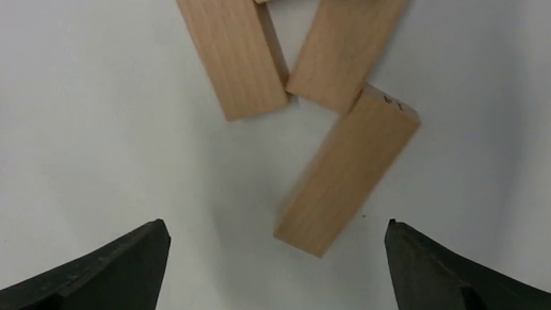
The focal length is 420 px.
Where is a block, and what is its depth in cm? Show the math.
Location: (369, 137)
Opposite edges: (317, 154), (370, 192)
Size in the image = sqrt((370 - 317)^2 + (192 - 154)^2) = 65 px
True size ≈ 2.6 cm
Depth = focal length * true size / size in the image = 420 * 2.6 / 65 = 16.8 cm
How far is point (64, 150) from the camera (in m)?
0.185
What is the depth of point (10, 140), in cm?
18.5
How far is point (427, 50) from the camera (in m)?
0.148
